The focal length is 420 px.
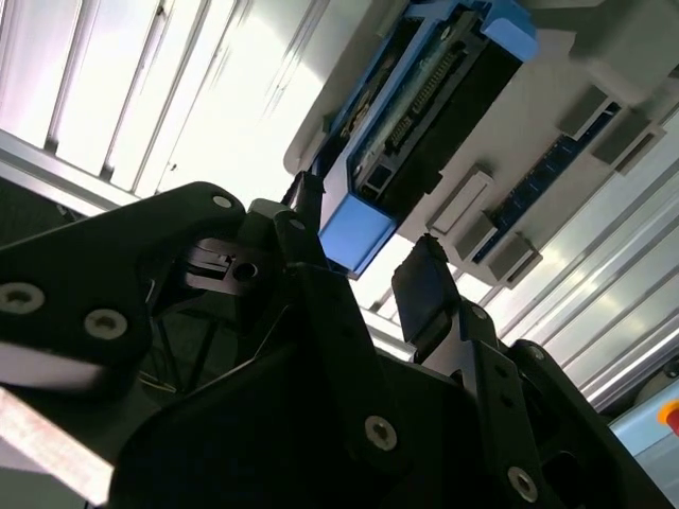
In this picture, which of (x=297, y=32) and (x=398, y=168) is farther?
(x=297, y=32)

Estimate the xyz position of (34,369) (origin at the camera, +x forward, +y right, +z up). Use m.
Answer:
(0.056, -0.041, -0.016)

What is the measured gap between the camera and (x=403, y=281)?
151 millimetres

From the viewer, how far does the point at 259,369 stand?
74 mm

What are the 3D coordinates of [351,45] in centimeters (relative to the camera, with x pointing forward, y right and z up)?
(26.6, 0.9, 13.2)

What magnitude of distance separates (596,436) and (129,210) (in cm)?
11.1

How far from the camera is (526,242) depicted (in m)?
0.325

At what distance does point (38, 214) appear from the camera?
1.210 metres

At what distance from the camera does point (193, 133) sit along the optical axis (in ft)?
0.973

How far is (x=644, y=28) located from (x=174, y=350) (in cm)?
141.4

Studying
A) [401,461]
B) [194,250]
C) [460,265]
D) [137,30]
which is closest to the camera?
[401,461]

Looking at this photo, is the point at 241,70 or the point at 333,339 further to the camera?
the point at 241,70

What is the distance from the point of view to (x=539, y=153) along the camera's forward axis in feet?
0.975

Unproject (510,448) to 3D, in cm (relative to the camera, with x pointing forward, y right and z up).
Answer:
(7.3, 3.0, -3.4)

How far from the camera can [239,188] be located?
318 millimetres

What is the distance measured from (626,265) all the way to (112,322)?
1.330 feet

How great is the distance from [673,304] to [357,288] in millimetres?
288

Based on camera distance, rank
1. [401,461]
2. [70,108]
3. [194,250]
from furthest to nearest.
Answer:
[70,108] → [194,250] → [401,461]

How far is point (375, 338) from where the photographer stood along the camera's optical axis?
1.290 feet

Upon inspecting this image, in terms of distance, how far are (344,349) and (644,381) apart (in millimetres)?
476

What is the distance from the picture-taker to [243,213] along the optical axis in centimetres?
10.5

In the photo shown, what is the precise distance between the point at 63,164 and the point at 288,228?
0.901 feet

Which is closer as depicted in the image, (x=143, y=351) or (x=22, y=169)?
(x=143, y=351)
